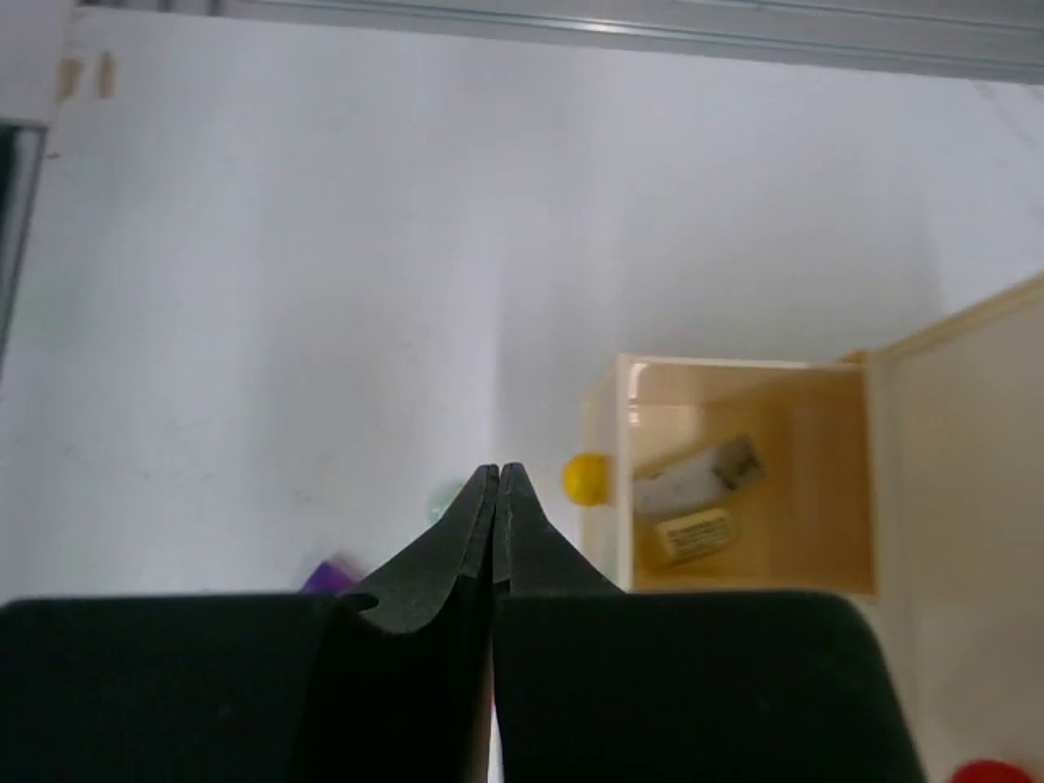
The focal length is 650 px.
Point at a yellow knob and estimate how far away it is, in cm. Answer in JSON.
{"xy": [584, 473], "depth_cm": 22.2}
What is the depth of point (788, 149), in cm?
39.4
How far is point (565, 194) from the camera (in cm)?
37.6
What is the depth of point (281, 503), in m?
0.329
